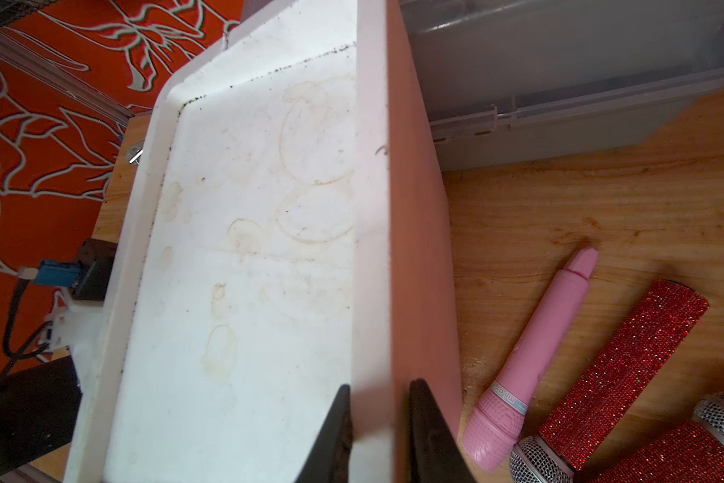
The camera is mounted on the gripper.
[request] How much left-right adjustment before the fingers are lined up with the pink microphone at column 538, row 354?
[reply] Right 15.2 centimetres.
[request] How much left-right adjustment before the fingers are lined up with the red glitter microphone at column 627, row 376?
[reply] Right 21.6 centimetres.
[request] How far is the pink microphone at column 538, row 354 in front of your fingers, counting only the gripper's forward direction?
[reply] 13.7 centimetres.
[request] Along the gripper's axis, how far is the red glitter microphone at column 627, row 376 ahead of the jaws?
[reply] 10.9 centimetres.
